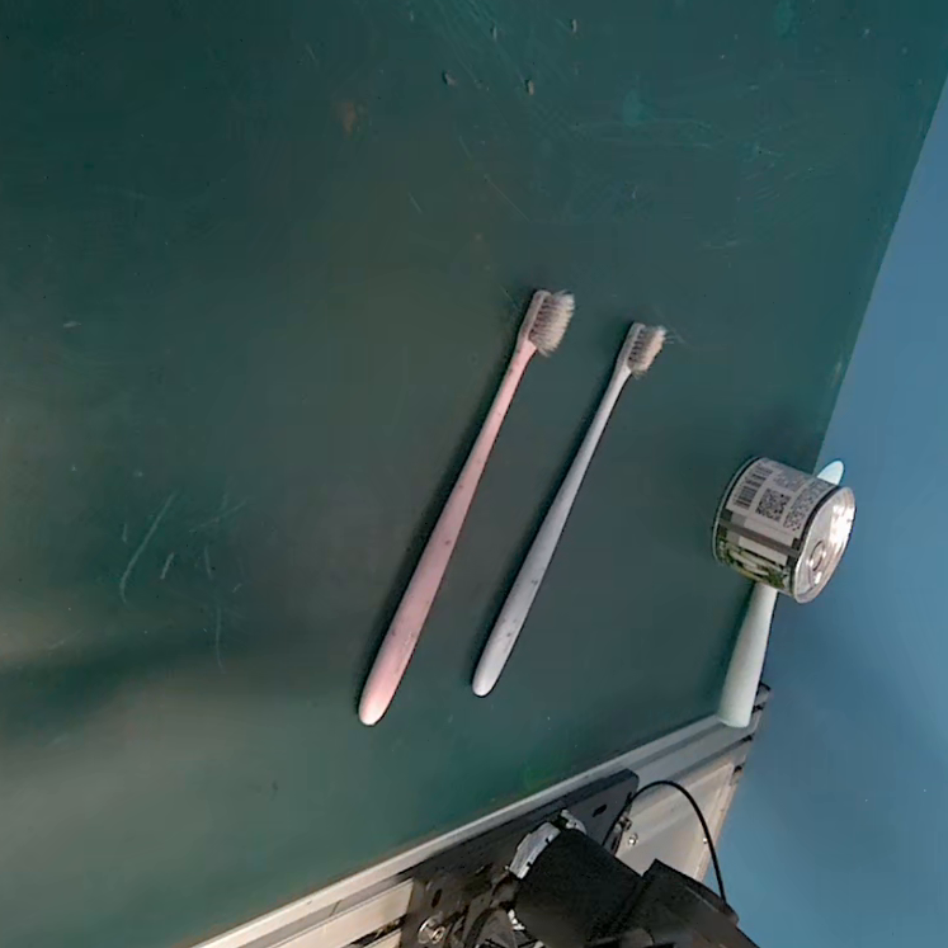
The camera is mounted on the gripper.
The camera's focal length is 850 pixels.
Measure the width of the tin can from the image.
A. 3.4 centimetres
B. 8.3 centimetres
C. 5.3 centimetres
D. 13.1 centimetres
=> B
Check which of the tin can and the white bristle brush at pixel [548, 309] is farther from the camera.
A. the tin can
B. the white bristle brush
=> A
